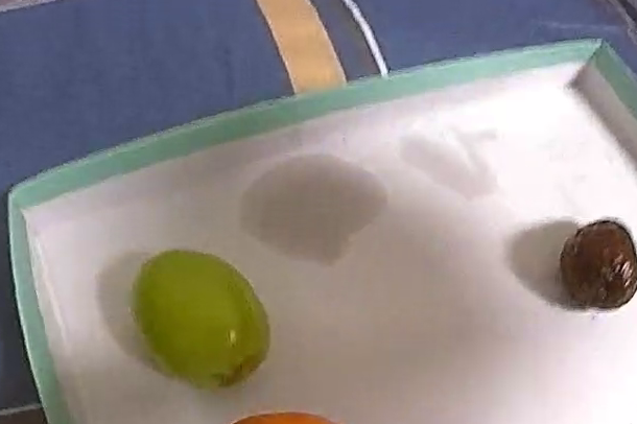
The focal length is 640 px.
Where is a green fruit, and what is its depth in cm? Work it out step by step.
Location: (199, 313)
Opposite edges: (164, 252), (236, 382)
Span in pixels = √((236 − 164)² + (382 − 252)²) = 149 px
Actual span ≈ 4.7 cm
Depth = focal length × actual span / span in pixels = 640 × 4.7 / 149 = 20.2 cm
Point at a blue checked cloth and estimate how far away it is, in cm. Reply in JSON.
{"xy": [130, 26], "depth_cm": 28.3}
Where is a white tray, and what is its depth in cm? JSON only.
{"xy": [397, 219], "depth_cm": 24.8}
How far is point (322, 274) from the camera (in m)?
0.236
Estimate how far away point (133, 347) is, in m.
0.217
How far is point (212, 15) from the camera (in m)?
0.288
